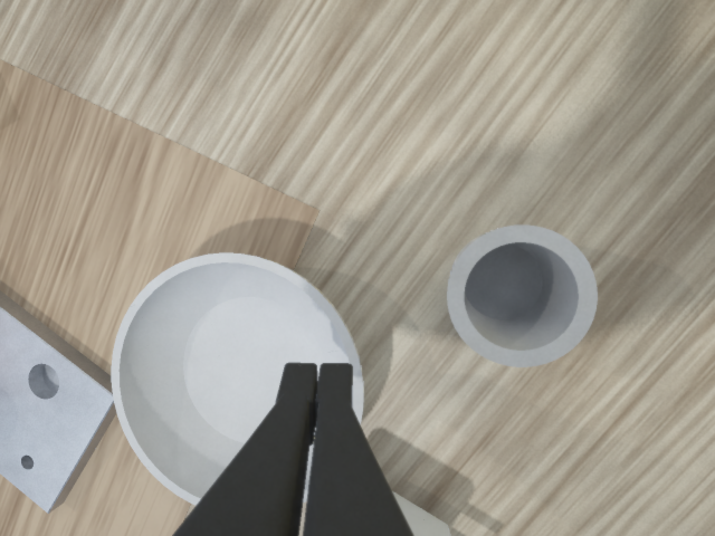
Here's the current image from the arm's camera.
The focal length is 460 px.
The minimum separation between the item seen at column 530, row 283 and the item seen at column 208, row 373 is 1.3 inches.
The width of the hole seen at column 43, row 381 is 0.6 inches.
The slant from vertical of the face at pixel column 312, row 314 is 50°.
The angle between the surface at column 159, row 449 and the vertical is 23°.
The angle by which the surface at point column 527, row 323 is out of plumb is 2°.
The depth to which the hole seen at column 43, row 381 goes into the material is 0.3 inches.
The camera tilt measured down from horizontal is 79°.
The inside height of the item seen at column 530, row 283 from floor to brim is 1.5 inches.
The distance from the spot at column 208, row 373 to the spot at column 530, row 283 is 5.1 inches.
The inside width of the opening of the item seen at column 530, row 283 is 1.2 inches.
